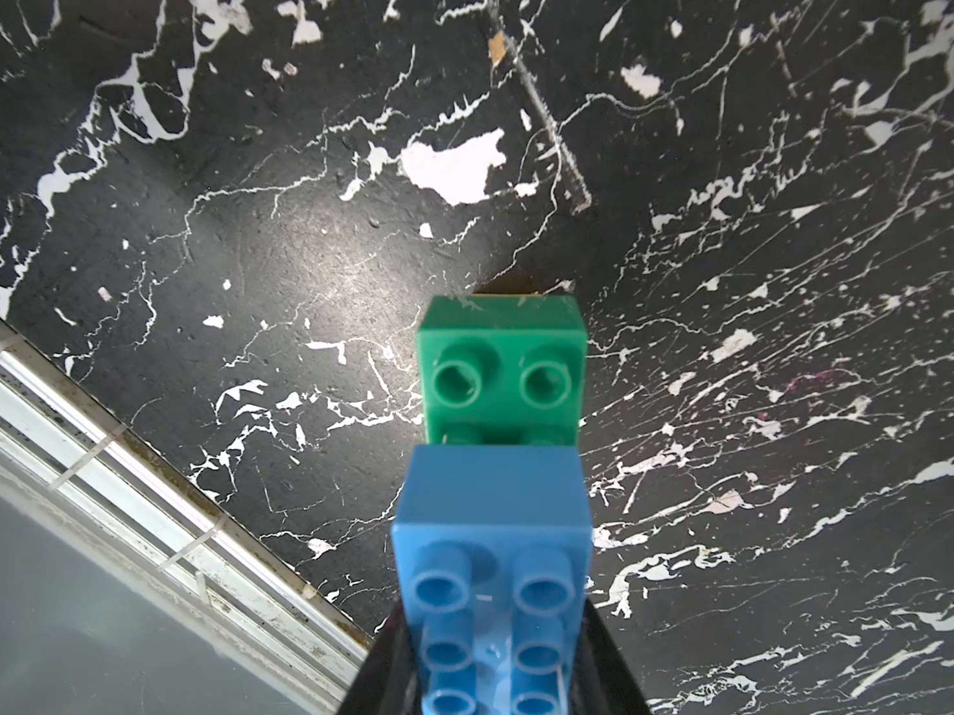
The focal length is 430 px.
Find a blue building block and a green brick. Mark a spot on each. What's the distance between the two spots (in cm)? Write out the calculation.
Blue building block: at (494, 516), depth: about 7.1 cm
Green brick: at (502, 348), depth: about 8.9 cm
Gap across the image: about 2.7 cm
Depth gap = 8.9 - 7.1 = 1.8 cm
Distance = sqrt(gap across the image^2 + depth gap^2) = sqrt(2.7^2 + 1.8^2) = 3.2 cm
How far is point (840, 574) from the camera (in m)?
0.268
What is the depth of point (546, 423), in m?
0.095
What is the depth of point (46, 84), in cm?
16.2
